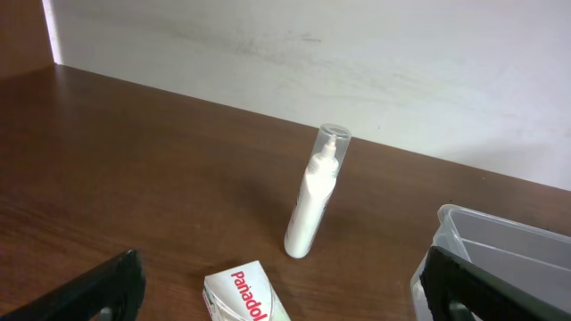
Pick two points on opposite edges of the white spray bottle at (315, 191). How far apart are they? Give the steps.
Actual size: about 2.8 cm
Edges: (301, 186), (329, 196)
Size in the image = sqrt((329 - 301)^2 + (196 - 186)^2) = 30 px
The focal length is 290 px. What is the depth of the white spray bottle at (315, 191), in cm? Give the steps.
Distance = focal length * actual size / size in the image = 290 * 2.8 / 30 = 27.1 cm
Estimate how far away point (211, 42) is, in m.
0.578
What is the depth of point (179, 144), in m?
0.460
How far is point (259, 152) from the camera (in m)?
0.491
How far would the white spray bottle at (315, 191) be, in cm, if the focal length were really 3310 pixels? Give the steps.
Distance = focal length * actual size / size in the image = 3310 * 2.8 / 30 = 308.9 cm
